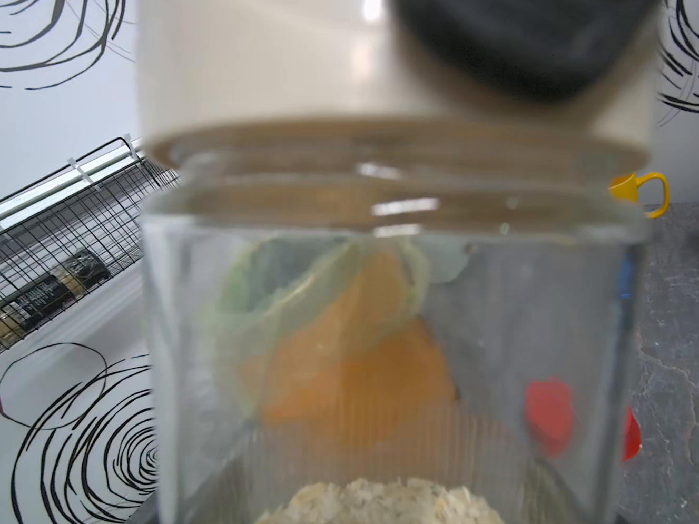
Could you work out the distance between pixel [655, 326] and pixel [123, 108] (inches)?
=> 31 in
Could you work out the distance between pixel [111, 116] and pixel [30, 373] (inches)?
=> 14 in
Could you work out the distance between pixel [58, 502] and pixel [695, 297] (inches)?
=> 36 in
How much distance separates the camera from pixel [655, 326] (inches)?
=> 15 in
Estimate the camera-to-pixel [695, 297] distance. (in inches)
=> 15 in
